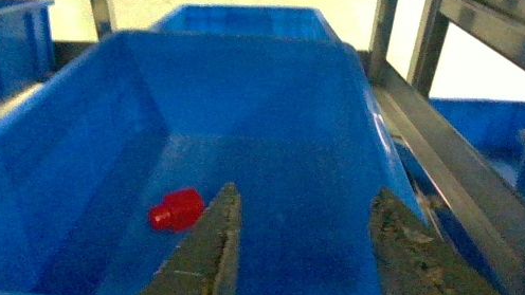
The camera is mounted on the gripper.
Operator: Where, left or right, would the blue crate at [38, 237] be in a left-right mirrored copy of the picture?
Robot: right
Operator: Of the right or left border of the picture, which does the blue crate at [38, 237] sit away from?
Robot: right
